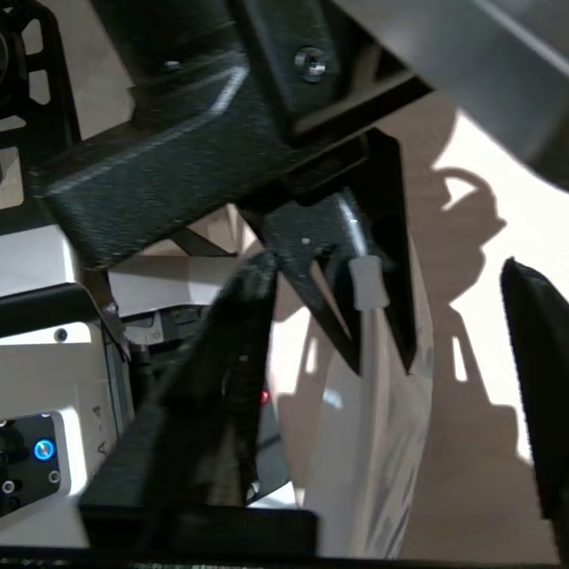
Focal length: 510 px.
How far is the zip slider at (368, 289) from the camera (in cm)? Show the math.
Physical size ≈ 1.4 cm
Edge pixels: (363, 256), (372, 309)
Size in the image = sqrt((372 - 363)^2 + (309 - 256)^2) = 54 px
Distance = focal length * physical size / size in the image = 510 * 1.4 / 54 = 13.2 cm
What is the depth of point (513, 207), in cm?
26.5
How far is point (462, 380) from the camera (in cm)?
25.0
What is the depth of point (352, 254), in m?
0.134
